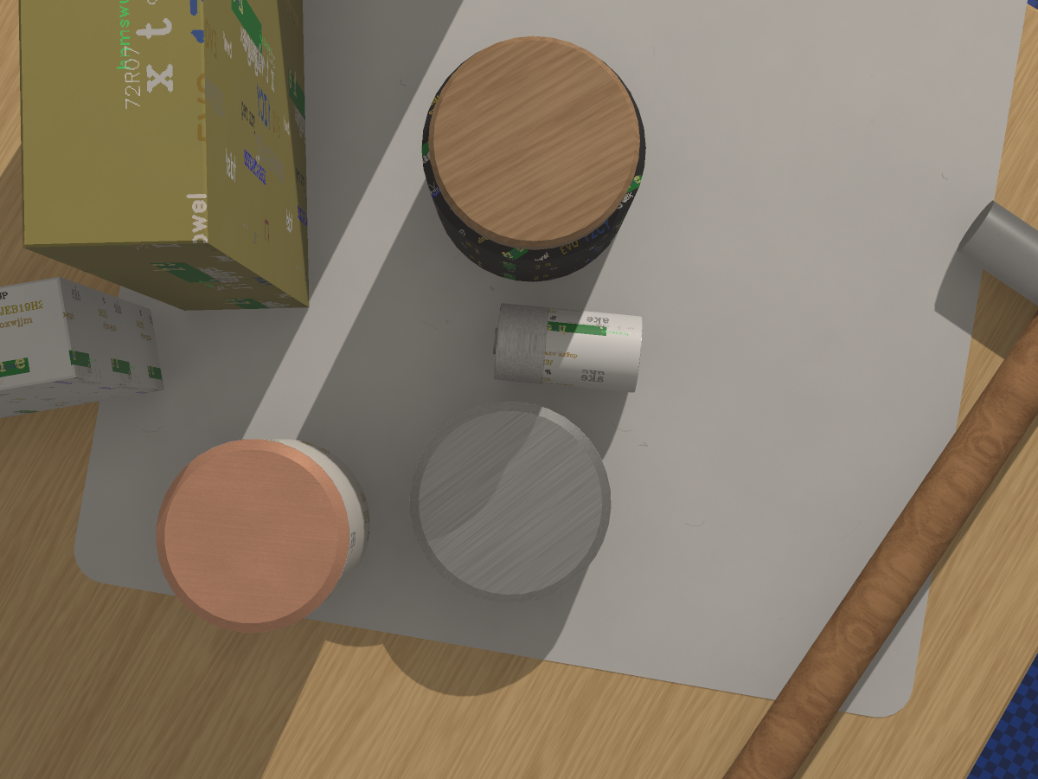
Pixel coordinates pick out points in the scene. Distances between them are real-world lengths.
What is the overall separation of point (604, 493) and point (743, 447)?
7.4 centimetres

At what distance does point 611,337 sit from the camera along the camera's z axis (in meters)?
0.81

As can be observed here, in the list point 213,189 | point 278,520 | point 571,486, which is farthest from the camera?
point 571,486

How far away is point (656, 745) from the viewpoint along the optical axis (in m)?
0.84

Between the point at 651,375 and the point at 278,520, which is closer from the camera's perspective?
the point at 278,520

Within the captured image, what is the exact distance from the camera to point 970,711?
0.84 m

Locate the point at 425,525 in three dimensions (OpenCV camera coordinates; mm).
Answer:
(-39, 57, 803)

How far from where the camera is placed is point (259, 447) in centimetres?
73.0

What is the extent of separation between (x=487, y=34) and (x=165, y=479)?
241 mm

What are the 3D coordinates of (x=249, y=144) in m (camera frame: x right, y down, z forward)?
(-0.093, -0.084, 0.661)

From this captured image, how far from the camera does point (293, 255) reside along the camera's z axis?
786mm

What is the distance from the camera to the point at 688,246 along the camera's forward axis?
84.2cm

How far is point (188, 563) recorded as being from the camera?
728 mm

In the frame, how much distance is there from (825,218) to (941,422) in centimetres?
10.3

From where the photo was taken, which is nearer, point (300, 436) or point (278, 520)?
point (278, 520)

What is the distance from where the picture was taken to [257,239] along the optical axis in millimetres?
676

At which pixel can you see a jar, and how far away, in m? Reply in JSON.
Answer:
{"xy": [533, 157], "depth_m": 0.718}

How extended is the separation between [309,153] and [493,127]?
150mm
